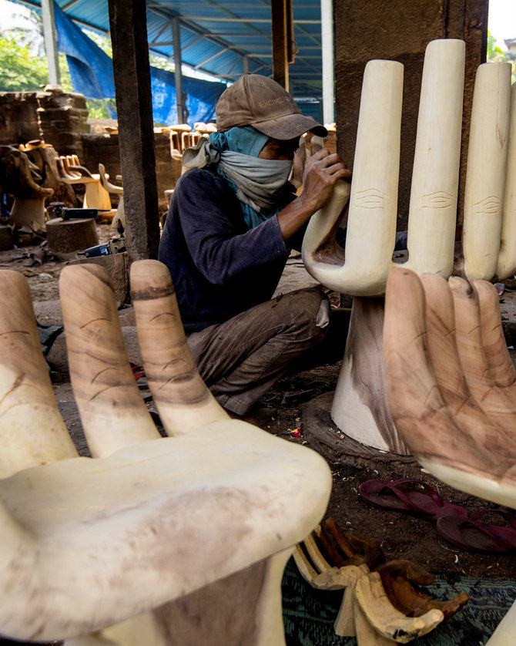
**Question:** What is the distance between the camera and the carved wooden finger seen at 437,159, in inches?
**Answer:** Roughly 68.9 in.

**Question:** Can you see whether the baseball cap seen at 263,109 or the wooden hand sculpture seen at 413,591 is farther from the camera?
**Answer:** Farther: the baseball cap

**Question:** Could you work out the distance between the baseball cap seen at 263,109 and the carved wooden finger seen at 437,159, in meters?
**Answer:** Approximately 0.526 m.

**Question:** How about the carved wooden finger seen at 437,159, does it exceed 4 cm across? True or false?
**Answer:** true

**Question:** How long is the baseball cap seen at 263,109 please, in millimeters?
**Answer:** 264 mm or so.

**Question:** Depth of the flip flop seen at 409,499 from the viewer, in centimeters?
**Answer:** 189.0 cm, roughly.

